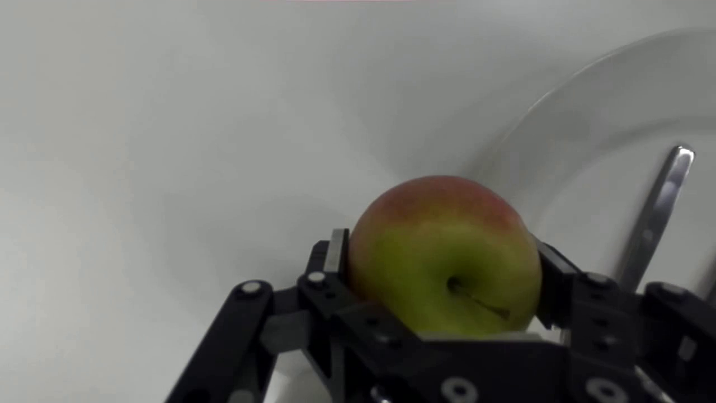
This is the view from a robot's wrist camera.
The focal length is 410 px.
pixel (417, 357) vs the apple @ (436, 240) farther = the apple @ (436, 240)
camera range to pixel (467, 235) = 12.6 cm
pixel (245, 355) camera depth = 9.2 cm
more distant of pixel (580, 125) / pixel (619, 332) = pixel (580, 125)
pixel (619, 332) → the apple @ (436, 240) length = 5.1 cm
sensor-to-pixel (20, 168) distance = 22.8 cm
